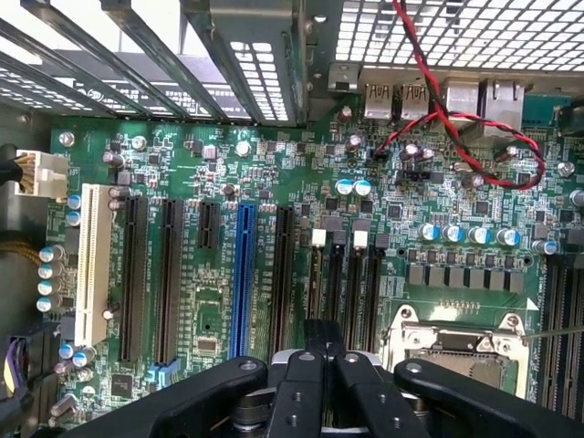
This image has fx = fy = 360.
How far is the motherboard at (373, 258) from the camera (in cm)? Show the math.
True size ~ 26.8 cm
Edges: (62, 263), (558, 256)
Size in the image = sqrt((558 - 62)**2 + (263 - 256)**2) = 496 px
Distance from the camera = focal length * true size / size in the image = 360 * 26.8 / 496 = 19.5 cm
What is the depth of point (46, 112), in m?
0.196
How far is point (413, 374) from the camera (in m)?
0.099
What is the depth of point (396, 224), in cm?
19.3
